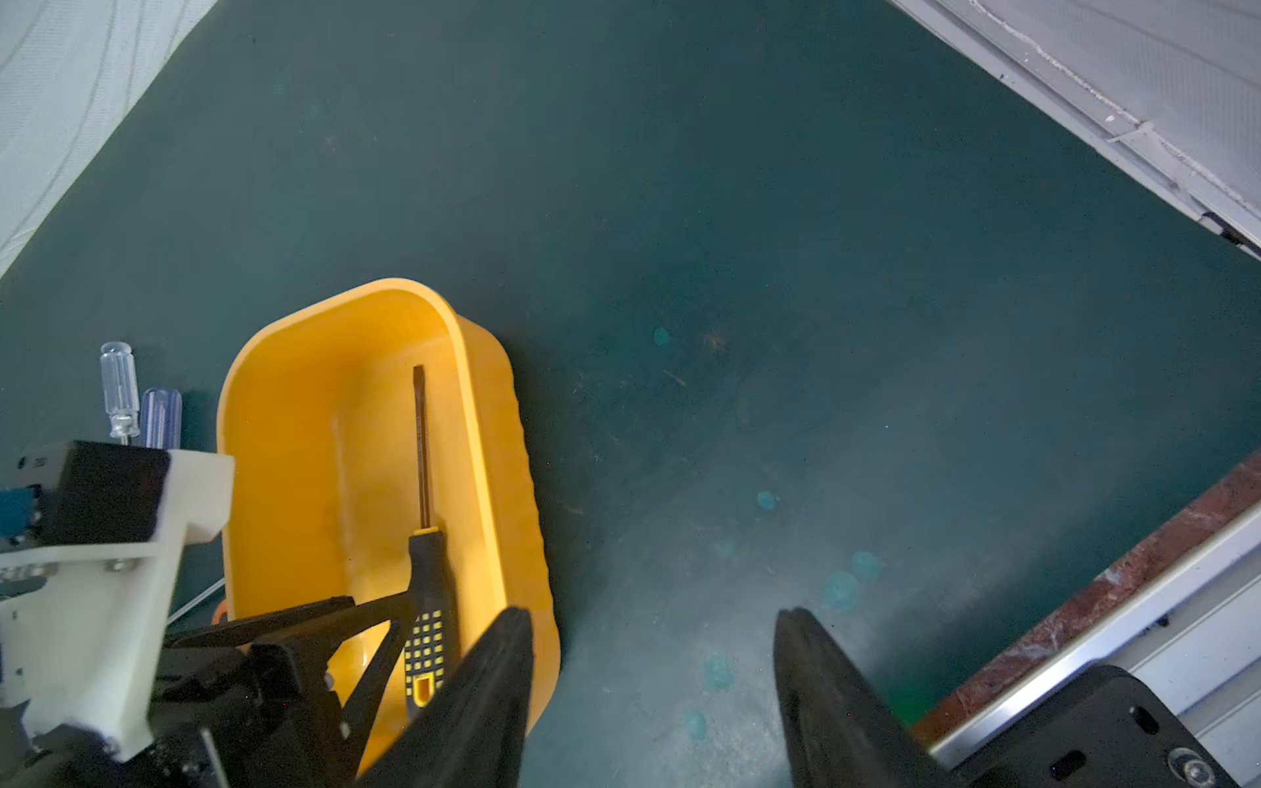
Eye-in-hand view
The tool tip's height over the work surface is 157 mm.
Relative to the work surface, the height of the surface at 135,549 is 146 mm.
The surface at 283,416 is 33 mm above the work surface.
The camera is 255 mm above the work surface.
